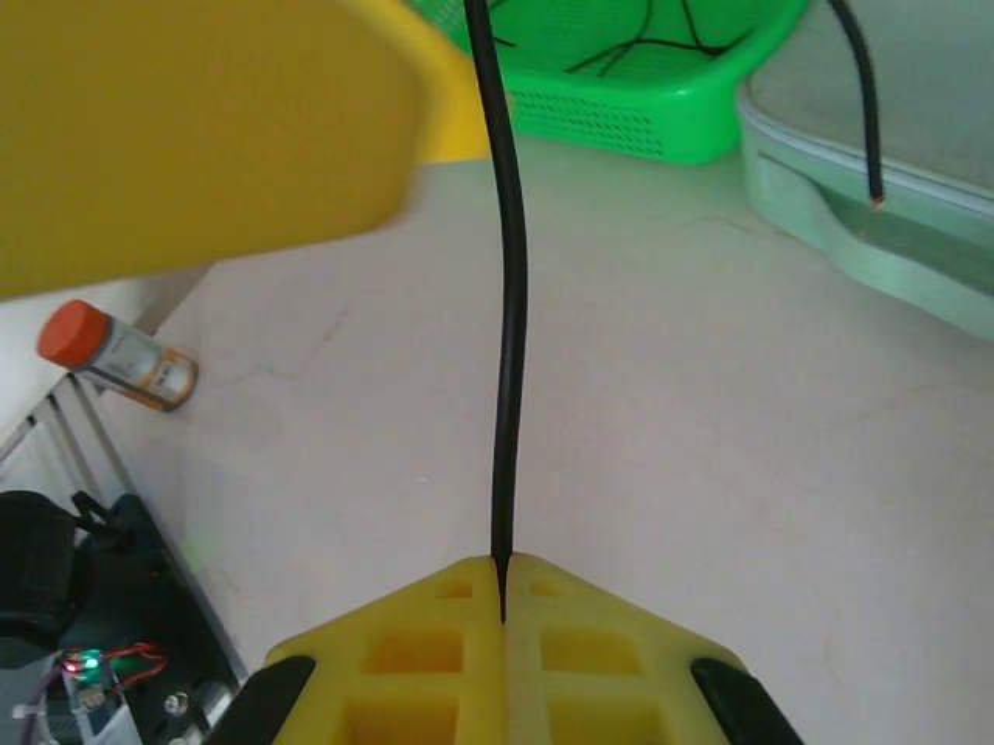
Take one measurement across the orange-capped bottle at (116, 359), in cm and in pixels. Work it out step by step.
Physical span ≈ 5.1 cm
Edges: (104, 385), (133, 327)
Apparent span = sqrt((133 - 104)^2 + (385 - 327)^2) = 65 px
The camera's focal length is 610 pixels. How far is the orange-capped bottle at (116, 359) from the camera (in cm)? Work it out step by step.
Depth = focal length * physical span / apparent span = 610 * 5.1 / 65 = 47.9 cm
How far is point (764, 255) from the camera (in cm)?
35.9
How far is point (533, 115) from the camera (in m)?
0.426
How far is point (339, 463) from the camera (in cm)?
42.8
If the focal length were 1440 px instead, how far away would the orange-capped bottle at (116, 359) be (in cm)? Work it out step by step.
Depth = focal length * physical span / apparent span = 1440 * 5.1 / 65 = 113.0 cm
